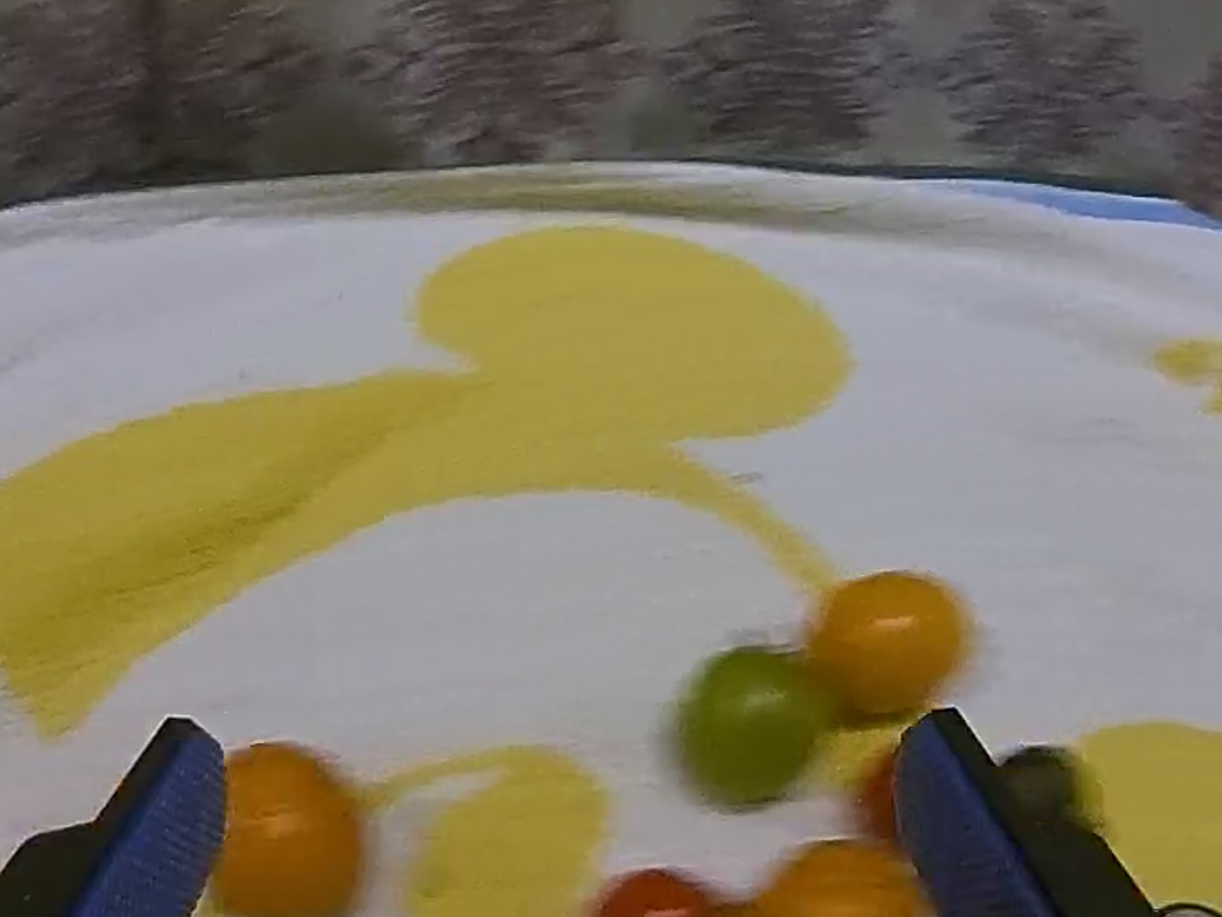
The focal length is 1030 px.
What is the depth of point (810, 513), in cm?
29.8
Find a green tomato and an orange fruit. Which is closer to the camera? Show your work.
Green tomato: pixel (752, 710), depth ≈ 21.9 cm
Orange fruit: pixel (287, 862), depth ≈ 18.4 cm
Comparison: 18.4 < 21.9
Closer to the camera: orange fruit
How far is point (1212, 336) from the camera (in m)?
0.367
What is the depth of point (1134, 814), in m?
0.224
